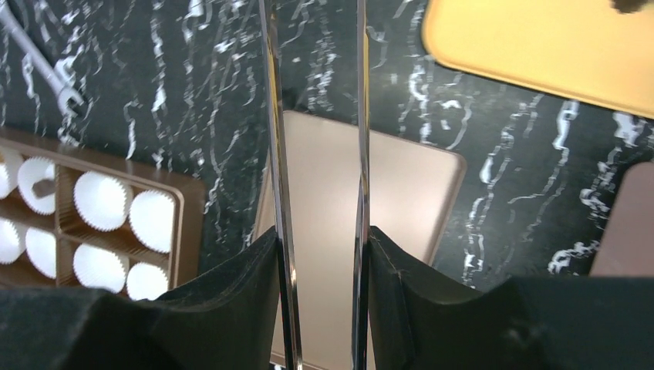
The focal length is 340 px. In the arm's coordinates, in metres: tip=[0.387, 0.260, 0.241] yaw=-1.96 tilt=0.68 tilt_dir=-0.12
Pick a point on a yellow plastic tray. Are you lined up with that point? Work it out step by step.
Yellow plastic tray: pixel (566, 48)
Spot straight below the gripper: (365, 162)
Offset right in the image ≈ 0.180 m
Offset up in the image ≈ 0.109 m
Image right, in the arm's axes = (cos(yaw), sin(yaw)) = (cos(-1.96), sin(-1.96)) = (-0.379, -0.925)
Image up, in the arm's axes = (-sin(yaw), cos(yaw)) = (0.925, -0.379)
Move = offset right × image right + offset up × image up = 0.180 × (-0.379, -0.925) + 0.109 × (0.925, -0.379) = (0.033, -0.208) m
New position = tip + move = (0.387, 0.260) + (0.033, -0.208) = (0.420, 0.052) m
Length of the move = √(0.033² + (-0.208)²) = 0.211 m
Lined up (within 0.02 m)? 0.211 ≥ 0.02, so no
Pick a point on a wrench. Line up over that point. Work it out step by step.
Wrench: pixel (69, 98)
Spot straight below the gripper: (365, 162)
Offset right in the image ≈ -0.356 m
Offset up in the image ≈ 0.072 m
Image right, in the arm's axes = (cos(yaw), sin(yaw)) = (cos(-1.96), sin(-1.96)) = (-0.379, -0.925)
Image up, in the arm's axes = (-sin(yaw), cos(yaw)) = (0.925, -0.379)
Move = offset right × image right + offset up × image up = -0.356 × (-0.379, -0.925) + 0.072 × (0.925, -0.379) = (0.202, 0.302) m
New position = tip + move = (0.387, 0.260) + (0.202, 0.302) = (0.589, 0.562) m
Length of the move = √(0.202² + 0.302²) = 0.363 m
Lined up before the move (within 0.02 m)? 0.363 ≥ 0.02, so no
